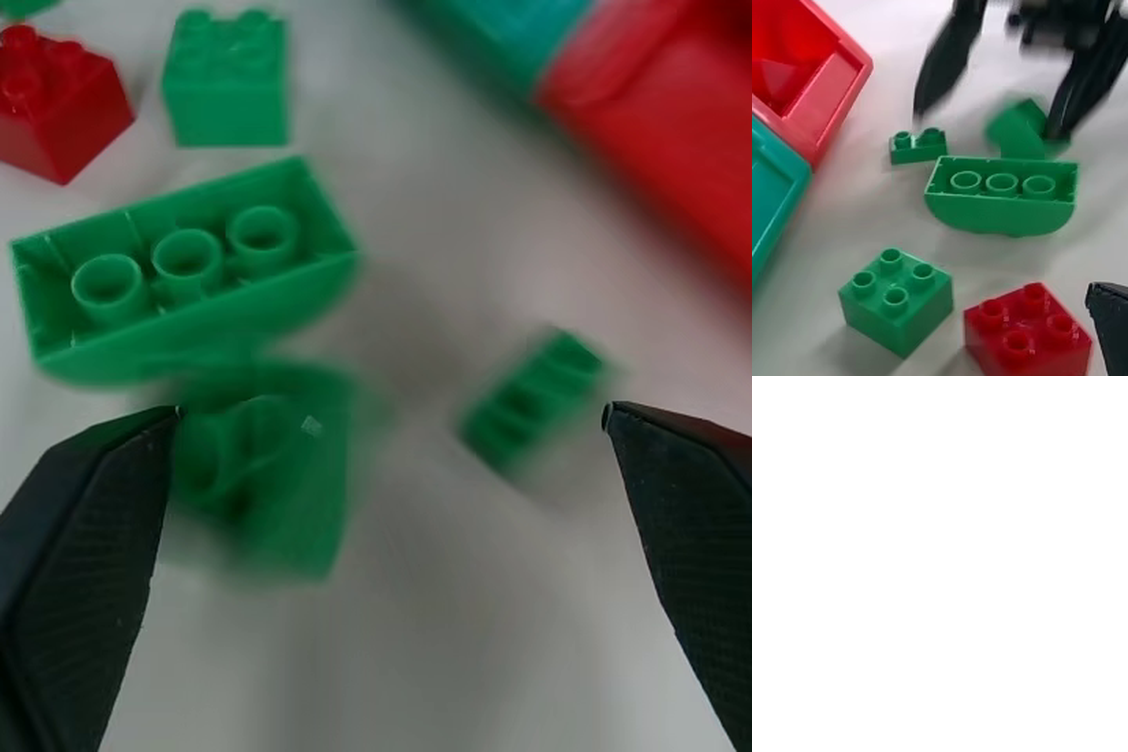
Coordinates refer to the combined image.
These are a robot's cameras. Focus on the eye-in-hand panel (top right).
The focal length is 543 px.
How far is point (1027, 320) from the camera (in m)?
0.189
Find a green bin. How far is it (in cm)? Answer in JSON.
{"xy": [760, 185], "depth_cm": 23.4}
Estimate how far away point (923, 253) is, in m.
0.251
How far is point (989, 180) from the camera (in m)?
0.240
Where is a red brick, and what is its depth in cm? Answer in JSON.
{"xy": [1029, 342], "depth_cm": 17.5}
